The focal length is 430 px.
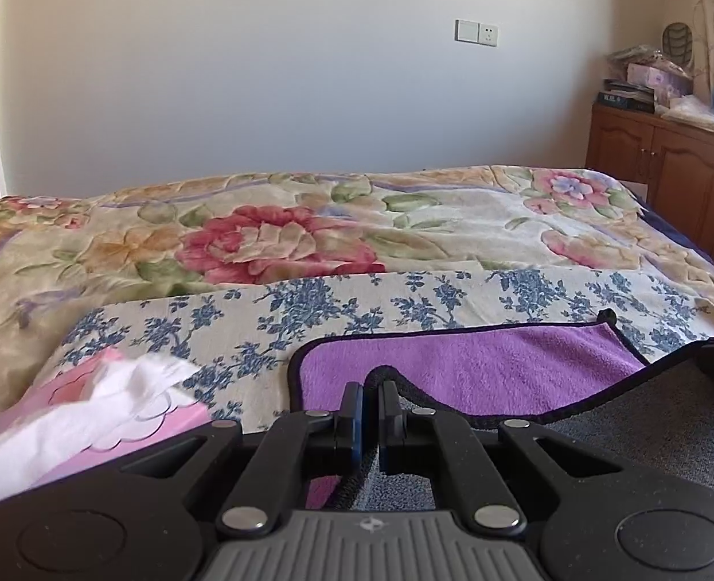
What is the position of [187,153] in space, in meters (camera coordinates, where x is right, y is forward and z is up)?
(-0.610, 1.390, 0.488)

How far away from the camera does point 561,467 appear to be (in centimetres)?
7.6

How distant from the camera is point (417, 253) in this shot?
1.776 ft

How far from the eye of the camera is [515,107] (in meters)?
1.471

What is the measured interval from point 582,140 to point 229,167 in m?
1.432

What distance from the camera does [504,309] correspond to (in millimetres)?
375

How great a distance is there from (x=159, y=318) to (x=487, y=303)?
296 mm

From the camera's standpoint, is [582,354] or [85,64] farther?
[85,64]

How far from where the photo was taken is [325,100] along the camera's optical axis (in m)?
1.382

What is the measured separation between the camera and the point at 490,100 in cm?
144.8

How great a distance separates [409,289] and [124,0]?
1492 mm

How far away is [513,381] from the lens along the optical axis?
0.274 metres

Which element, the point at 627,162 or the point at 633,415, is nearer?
the point at 633,415

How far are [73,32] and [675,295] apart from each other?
1817mm

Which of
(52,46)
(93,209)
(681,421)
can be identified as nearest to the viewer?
(681,421)

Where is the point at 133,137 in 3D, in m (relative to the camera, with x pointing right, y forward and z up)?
(-0.810, 1.323, 0.550)

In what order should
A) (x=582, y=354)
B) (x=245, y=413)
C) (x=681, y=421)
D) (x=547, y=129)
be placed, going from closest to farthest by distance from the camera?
(x=681, y=421) → (x=245, y=413) → (x=582, y=354) → (x=547, y=129)

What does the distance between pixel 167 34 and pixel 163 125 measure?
33.2 cm

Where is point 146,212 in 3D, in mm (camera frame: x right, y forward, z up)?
(-351, 642, 130)

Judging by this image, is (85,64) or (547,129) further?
(547,129)

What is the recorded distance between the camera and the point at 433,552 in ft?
0.171

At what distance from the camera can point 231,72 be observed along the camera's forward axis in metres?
1.283

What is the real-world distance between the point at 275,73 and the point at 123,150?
619 mm
